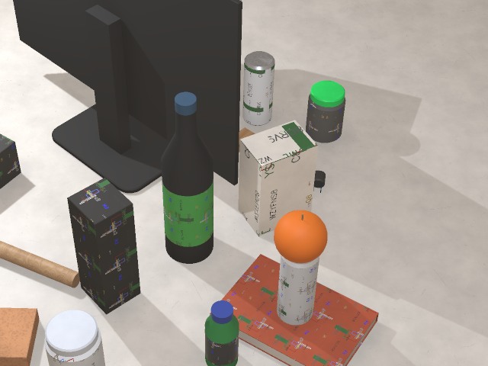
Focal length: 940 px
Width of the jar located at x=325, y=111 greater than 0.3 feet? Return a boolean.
false

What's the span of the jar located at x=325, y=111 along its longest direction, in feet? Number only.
0.4

